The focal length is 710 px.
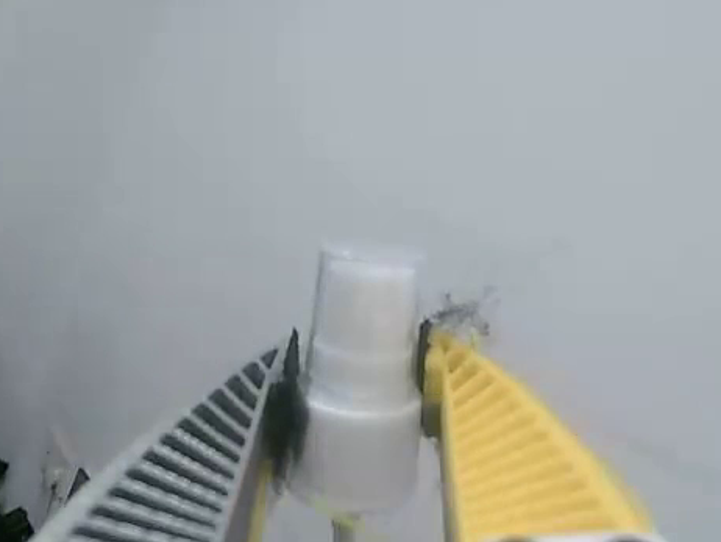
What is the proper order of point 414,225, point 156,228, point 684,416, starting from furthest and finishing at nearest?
point 156,228, point 414,225, point 684,416

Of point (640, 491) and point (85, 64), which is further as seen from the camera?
point (85, 64)

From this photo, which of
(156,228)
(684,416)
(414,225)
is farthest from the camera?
(156,228)

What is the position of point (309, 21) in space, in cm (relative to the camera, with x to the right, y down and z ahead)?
(-8.5, -41.6, 116.1)

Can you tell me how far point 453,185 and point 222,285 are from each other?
1.705 feet

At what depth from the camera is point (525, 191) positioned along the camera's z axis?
830 mm

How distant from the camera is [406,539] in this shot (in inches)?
34.70

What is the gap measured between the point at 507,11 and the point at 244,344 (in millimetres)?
668

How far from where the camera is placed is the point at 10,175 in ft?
5.246

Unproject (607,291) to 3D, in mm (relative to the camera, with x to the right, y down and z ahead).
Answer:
(260, 21, 740)

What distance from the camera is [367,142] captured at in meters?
1.035

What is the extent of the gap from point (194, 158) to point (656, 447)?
3.230ft

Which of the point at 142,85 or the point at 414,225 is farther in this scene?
the point at 142,85

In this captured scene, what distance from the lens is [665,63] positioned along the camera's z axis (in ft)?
2.353

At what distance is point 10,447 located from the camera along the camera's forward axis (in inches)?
72.40

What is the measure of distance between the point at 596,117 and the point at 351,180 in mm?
393

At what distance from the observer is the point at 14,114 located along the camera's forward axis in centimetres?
155.0

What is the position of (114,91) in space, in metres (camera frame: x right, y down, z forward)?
(-0.558, -0.408, 1.608)

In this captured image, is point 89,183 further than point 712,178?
Yes

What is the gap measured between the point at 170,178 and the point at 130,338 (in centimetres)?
33.5

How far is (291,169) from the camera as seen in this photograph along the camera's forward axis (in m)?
1.154

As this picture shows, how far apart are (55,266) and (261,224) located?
76.1 cm

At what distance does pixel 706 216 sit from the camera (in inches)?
26.55
